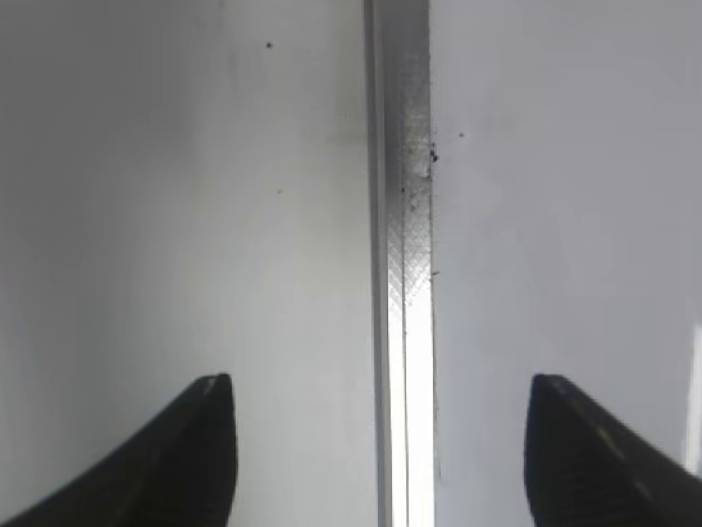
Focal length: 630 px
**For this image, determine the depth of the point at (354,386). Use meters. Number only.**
0.231

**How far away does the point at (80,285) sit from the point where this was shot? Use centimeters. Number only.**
21.3

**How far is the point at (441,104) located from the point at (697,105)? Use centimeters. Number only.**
9.3

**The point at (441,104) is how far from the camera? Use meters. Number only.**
0.214

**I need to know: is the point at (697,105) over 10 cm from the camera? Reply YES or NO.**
YES.

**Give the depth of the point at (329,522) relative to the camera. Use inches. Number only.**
9.4

